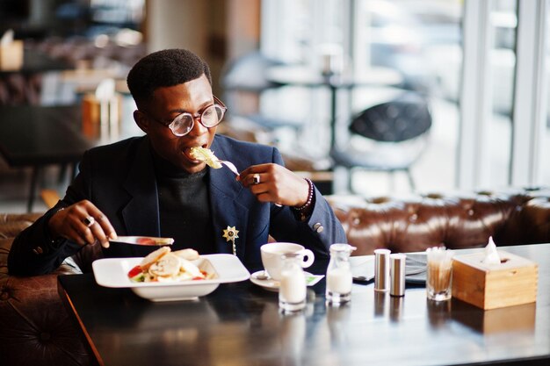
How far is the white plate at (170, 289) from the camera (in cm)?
191.6
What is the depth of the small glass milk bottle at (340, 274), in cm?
189.9
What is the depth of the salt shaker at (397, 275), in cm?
196.5
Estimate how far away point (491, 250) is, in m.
1.958
